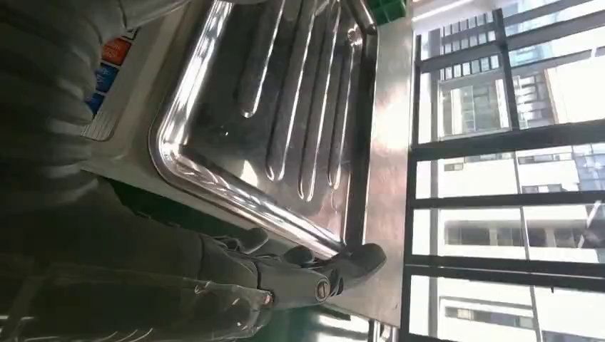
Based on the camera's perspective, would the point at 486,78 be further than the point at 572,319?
Yes

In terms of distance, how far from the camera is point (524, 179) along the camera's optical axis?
2.498m

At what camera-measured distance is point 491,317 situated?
2.284 meters

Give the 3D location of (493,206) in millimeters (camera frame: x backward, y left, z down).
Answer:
(-2533, -1575, 280)

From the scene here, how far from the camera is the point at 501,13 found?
3351 mm

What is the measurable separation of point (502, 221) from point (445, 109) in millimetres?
1368

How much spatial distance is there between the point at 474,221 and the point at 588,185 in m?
0.802

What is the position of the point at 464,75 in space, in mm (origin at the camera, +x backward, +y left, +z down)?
(-3360, -1767, -1076)

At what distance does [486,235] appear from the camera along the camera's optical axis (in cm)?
249.3

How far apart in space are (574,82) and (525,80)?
363 millimetres

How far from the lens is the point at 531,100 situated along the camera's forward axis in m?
2.817

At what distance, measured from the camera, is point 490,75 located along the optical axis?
3175mm

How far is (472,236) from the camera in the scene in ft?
8.370

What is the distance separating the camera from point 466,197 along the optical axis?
2.692 meters

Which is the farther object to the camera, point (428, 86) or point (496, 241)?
point (428, 86)

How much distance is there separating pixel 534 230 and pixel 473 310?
76.3 cm
